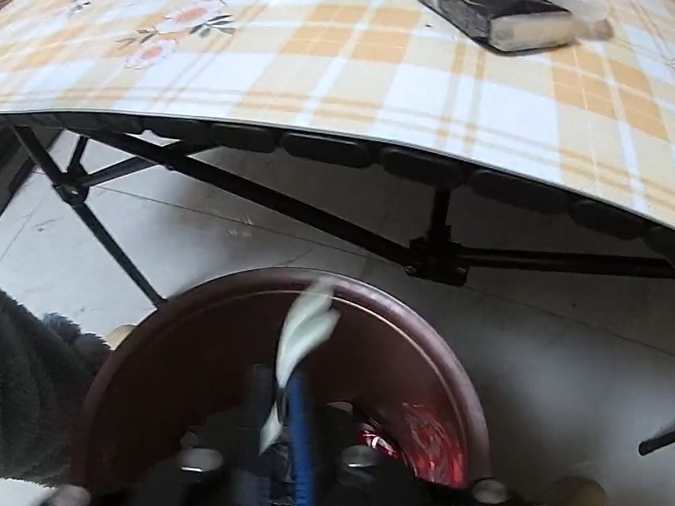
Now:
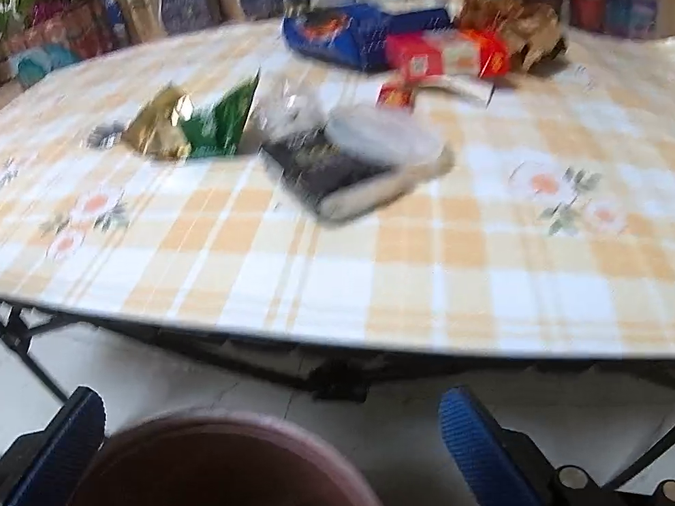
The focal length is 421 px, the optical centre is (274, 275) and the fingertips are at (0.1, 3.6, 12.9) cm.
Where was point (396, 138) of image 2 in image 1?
out of view
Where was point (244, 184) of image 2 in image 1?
[382, 3]
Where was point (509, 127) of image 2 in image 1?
[657, 21]
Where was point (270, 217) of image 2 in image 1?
[422, 35]
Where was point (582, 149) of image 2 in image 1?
out of view
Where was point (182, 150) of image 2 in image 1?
out of view
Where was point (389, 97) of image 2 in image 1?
out of view
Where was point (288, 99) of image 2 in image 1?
out of view
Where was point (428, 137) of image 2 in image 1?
out of view
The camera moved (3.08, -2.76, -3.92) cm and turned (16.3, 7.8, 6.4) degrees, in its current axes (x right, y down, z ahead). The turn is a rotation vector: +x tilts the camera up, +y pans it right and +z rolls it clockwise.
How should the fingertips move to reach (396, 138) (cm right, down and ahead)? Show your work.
Same point in image 1: out of view, so can't triangulate
Estimated depth ≈ 20.6 cm
Right of the camera ≈ 6.4 cm
Down from the camera ≈ -7.2 cm
Offset = (right, down, depth) − fingertips = (6.4, -7.2, 20.6) − (0.1, 3.6, 12.9) = (6.3, -10.8, 7.7) cm
Between the fingers? no
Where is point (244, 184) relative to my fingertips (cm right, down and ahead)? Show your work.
Same point in image 1: (382, 3)
Lens distortion: too large to triangulate
Estimated depth ≈ 23.2 cm
Right of the camera = (x − centre x) × depth ÷ focal length = (244 − 274) × 23.2 ÷ 421 = -1.7 cm
Down from the camera = (y − centre y) × depth ÷ focal length = (184 − 275) × 23.2 ÷ 421 = -5.0 cm
Offset = (right, down, depth) − fingertips = (-1.7, -5.0, 23.2) − (0.1, 3.6, 12.9) = (-1.8, -8.6, 10.3) cm
Between the fingers? no
